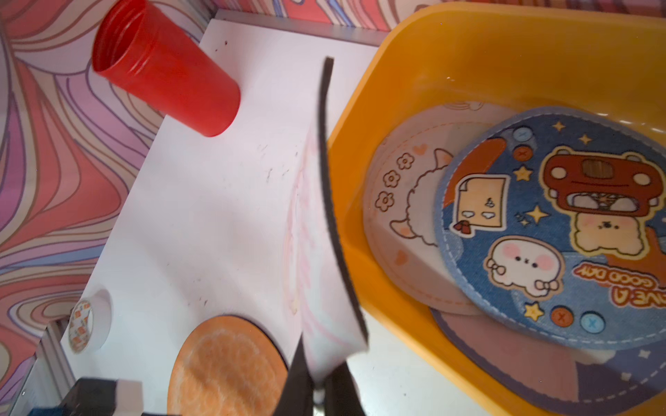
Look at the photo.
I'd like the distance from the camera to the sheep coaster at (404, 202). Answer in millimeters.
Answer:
255 millimeters.
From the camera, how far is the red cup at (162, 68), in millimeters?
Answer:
289 millimeters.
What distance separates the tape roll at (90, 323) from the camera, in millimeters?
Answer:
406 millimeters.
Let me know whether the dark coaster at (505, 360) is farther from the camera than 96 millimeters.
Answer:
Yep.
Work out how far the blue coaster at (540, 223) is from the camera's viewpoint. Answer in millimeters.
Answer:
187 millimeters.
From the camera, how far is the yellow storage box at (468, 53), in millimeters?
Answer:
230 millimeters.
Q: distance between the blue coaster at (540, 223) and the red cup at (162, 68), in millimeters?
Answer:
424 millimeters.
